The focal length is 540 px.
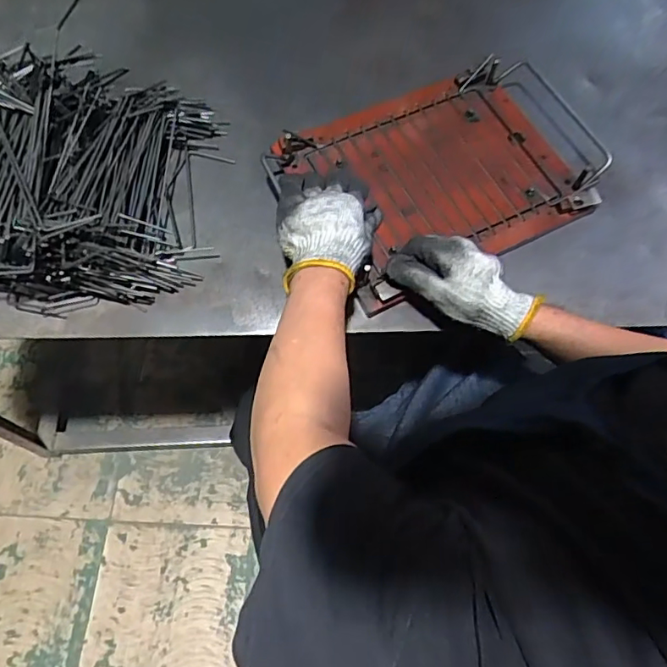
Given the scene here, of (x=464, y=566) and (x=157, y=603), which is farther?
(x=157, y=603)

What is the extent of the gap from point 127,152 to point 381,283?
325mm

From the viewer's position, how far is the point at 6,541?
1.108 m

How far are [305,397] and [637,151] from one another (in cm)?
57.8

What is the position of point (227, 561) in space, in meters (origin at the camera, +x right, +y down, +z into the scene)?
(-0.219, 0.471, 1.111)

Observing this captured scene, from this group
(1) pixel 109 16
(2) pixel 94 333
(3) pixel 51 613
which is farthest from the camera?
(3) pixel 51 613

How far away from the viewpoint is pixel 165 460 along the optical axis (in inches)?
46.83

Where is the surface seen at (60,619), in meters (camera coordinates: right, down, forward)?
(-0.536, 0.561, 1.057)

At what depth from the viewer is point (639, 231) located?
61.7cm

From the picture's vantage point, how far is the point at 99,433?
3.810ft

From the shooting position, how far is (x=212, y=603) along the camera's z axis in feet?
3.531

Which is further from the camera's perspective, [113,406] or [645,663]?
[113,406]

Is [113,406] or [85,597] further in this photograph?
[113,406]

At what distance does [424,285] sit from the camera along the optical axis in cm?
51.6

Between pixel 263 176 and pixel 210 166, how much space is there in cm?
7.1

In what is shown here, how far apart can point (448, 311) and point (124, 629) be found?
37.57 inches

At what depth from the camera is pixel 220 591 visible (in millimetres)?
1087

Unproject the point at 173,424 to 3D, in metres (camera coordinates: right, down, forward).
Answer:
(-0.351, 0.200, 1.182)

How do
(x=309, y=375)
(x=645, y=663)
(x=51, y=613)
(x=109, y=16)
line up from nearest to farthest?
(x=645, y=663)
(x=309, y=375)
(x=109, y=16)
(x=51, y=613)

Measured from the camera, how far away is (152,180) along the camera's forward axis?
601mm

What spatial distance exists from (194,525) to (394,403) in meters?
0.574

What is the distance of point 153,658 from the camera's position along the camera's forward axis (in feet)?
3.385

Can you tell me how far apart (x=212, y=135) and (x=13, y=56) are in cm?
22.2
